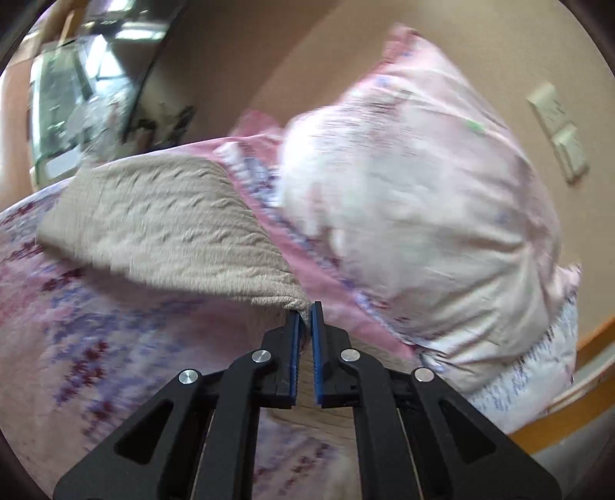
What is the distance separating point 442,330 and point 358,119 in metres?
0.28

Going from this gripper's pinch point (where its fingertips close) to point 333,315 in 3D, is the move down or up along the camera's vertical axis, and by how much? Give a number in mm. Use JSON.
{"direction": "down", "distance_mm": 41}

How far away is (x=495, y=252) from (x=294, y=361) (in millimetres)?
267

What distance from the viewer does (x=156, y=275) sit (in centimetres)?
10.4

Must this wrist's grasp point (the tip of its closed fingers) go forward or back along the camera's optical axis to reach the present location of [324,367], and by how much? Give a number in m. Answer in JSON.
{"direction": "back", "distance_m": 0.058}

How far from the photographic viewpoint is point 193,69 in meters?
0.39

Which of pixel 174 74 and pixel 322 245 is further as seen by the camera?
pixel 174 74

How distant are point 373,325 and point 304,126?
0.904 ft

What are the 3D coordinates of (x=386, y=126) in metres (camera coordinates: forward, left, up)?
(0.228, -0.090, 0.137)

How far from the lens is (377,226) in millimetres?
233

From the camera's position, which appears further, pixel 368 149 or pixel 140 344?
pixel 368 149

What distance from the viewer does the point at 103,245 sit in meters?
0.11

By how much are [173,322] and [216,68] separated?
1.733 ft

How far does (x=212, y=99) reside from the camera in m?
0.44

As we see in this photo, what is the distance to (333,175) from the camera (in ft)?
0.79

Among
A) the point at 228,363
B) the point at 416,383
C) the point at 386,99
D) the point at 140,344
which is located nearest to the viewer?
the point at 416,383

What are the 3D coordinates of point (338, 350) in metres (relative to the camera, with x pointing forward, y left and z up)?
(0.081, -0.012, -0.037)

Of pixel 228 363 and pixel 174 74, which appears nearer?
pixel 228 363

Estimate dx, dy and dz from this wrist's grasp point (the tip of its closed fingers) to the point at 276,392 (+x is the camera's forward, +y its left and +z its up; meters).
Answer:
(-0.066, 0.009, -0.010)

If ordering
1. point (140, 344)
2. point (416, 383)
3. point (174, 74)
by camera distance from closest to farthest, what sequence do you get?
point (416, 383) < point (140, 344) < point (174, 74)

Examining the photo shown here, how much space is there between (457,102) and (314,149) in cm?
19.1

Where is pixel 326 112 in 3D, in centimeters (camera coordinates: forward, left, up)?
(26.7, -2.6, 17.5)

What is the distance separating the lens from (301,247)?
0.29 meters

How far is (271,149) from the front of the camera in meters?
0.36

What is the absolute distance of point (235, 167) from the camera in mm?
277

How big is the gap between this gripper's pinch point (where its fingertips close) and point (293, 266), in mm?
138

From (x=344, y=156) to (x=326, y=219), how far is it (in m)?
0.07
